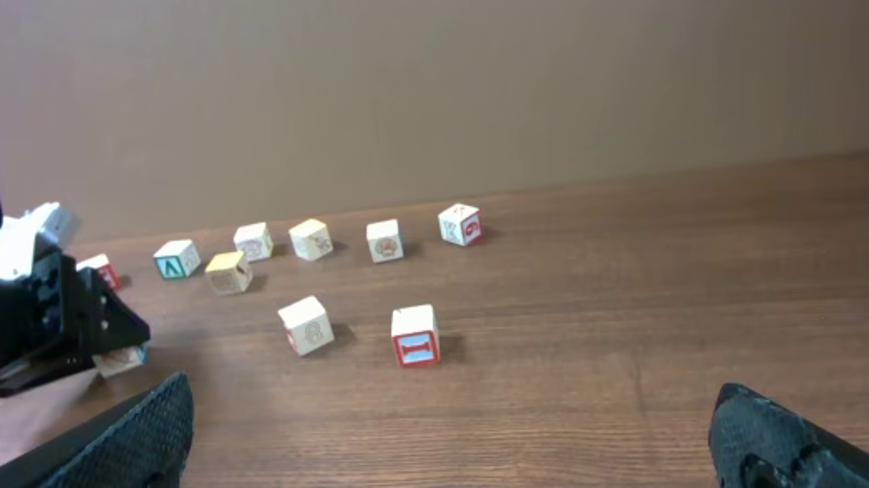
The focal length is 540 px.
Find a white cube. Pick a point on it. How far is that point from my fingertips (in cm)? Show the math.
Where the fingertips would meet: at (451, 408), depth ≈ 9.5 cm
White cube: at (304, 317), depth ≈ 41.0 cm
Forward = object depth − fingertip depth = 41.0 − 9.5 = 31.5 cm
Right of the fingertips ≈ -11.3 cm
Down from the fingertips ≈ 4.7 cm
Distance = √(forward² + right² + down²) = √(31.5² + (-11.3)² + 4.7²) = 33.8 cm
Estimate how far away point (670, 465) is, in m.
0.281
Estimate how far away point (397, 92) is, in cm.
59.3
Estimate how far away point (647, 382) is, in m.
0.336
